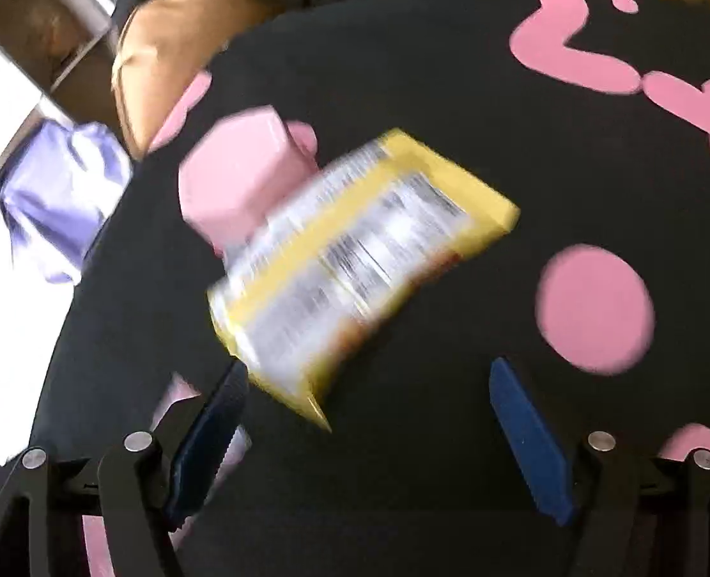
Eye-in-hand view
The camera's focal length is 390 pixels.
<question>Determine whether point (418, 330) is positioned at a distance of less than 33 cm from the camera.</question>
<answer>Yes</answer>
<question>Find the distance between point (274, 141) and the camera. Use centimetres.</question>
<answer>About 15.6 cm</answer>
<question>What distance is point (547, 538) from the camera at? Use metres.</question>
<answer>About 0.094 m</answer>
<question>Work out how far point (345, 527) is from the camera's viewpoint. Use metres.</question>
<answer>About 0.118 m</answer>
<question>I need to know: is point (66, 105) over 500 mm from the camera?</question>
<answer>Yes</answer>
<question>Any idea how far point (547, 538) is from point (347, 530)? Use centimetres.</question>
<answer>About 6.6 cm</answer>
